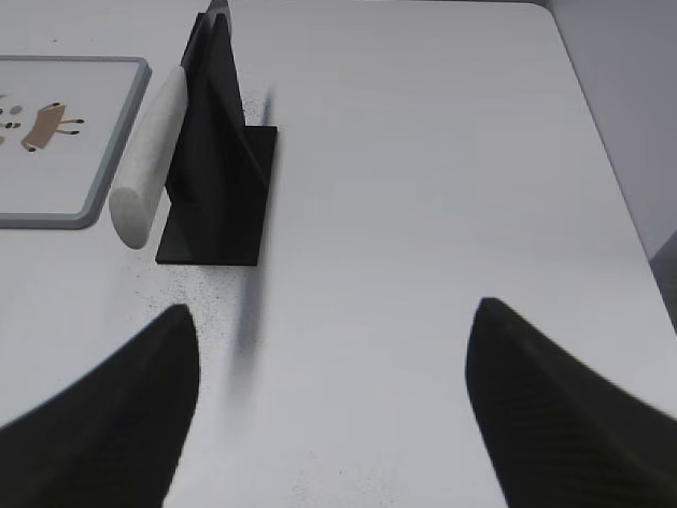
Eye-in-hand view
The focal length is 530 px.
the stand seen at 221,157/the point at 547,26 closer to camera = stand seen at 221,157
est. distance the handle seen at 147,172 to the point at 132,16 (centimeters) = 44
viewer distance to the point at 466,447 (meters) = 0.34
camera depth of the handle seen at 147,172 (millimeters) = 270
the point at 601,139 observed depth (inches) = 20
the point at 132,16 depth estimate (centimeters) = 61
